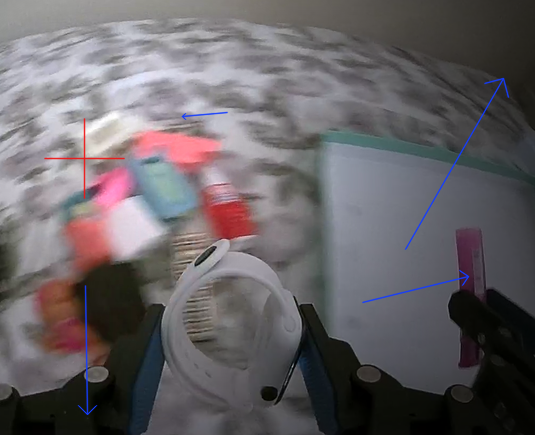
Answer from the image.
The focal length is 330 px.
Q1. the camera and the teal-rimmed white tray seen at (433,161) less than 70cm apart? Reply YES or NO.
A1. YES

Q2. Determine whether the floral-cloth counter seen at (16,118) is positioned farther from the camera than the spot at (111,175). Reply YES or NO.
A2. YES

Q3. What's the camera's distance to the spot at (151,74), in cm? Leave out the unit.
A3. 34.7

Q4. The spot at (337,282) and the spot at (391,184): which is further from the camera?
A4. spot at (391,184)

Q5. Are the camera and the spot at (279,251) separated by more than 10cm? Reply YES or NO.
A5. YES

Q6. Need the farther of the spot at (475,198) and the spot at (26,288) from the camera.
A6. spot at (475,198)

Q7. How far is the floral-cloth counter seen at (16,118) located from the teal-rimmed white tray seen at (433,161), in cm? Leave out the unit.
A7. 48.3

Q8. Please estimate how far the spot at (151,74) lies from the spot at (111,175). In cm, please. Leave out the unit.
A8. 16.0

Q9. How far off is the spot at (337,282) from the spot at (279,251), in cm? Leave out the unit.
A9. 5.2

